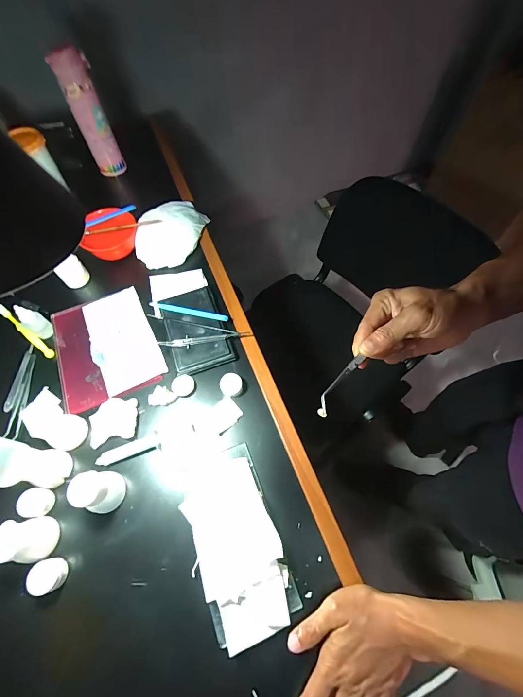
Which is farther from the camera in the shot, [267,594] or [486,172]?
[486,172]

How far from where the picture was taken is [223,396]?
47.9cm

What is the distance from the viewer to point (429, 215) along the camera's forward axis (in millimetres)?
817

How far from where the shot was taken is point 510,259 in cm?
32.0

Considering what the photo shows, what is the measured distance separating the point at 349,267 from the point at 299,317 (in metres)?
0.264

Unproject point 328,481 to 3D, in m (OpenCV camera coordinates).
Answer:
(0.249, 0.496, 1.145)

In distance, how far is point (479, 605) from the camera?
301mm

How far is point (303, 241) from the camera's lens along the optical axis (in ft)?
6.152

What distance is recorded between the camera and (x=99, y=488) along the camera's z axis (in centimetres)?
37.7

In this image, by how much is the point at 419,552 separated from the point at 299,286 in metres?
0.972

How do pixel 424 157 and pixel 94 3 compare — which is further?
pixel 424 157

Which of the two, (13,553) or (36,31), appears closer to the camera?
(13,553)

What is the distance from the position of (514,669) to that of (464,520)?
0.347 metres

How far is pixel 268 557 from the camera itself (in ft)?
1.206

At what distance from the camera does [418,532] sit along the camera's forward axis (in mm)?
1036

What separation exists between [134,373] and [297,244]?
1.596 meters

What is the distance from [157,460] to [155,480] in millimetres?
26

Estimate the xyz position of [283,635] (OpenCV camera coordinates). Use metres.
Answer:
(0.024, 0.315, 0.338)

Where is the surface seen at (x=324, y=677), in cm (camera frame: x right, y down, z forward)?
(6.4, 33.4, 31.1)

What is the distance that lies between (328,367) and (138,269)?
2.610 feet

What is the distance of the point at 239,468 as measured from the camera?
0.424 metres

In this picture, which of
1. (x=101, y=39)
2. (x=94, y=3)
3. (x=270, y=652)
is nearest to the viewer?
(x=270, y=652)

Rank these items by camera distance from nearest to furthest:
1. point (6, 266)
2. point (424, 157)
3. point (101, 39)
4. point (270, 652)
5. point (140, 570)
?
point (270, 652) < point (140, 570) < point (6, 266) < point (101, 39) < point (424, 157)
